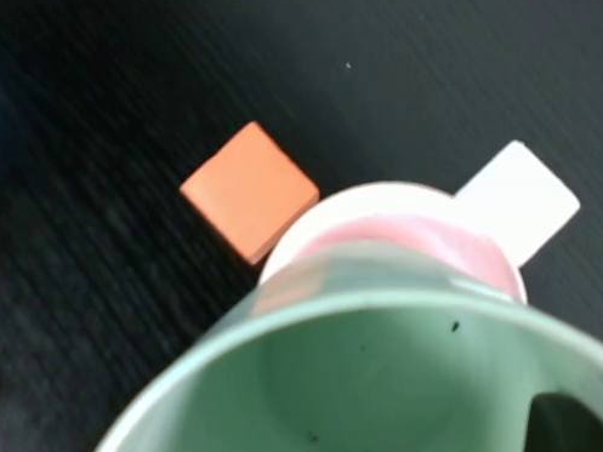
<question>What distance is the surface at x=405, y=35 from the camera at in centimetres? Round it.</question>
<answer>33</answer>
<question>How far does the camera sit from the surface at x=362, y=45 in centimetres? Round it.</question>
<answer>33</answer>
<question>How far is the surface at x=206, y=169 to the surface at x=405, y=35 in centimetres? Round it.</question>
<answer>11</answer>
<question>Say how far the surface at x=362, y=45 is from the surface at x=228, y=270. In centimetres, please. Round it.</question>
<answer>12</answer>
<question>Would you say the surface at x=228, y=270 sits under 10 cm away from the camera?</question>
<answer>nope</answer>
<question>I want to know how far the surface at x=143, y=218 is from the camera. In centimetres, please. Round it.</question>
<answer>31</answer>
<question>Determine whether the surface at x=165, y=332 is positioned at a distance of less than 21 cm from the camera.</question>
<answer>nope</answer>
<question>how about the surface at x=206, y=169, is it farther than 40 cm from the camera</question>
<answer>nope</answer>
